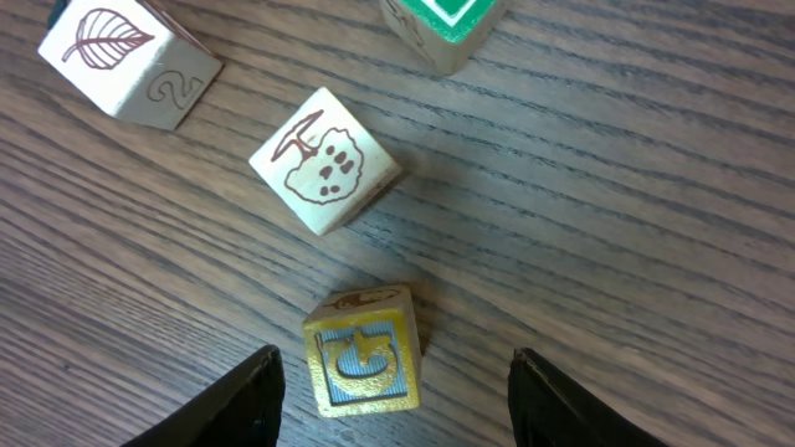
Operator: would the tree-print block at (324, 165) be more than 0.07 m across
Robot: No
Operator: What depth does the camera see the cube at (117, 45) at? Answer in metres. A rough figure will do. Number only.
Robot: 0.11
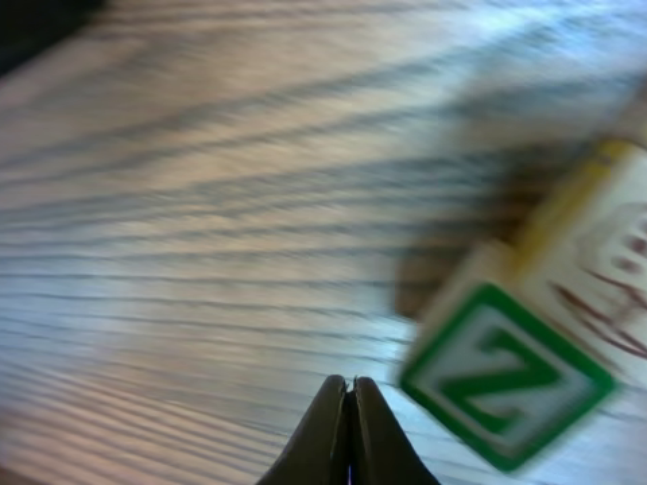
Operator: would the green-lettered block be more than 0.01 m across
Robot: Yes
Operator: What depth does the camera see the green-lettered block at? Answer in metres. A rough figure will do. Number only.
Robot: 0.08
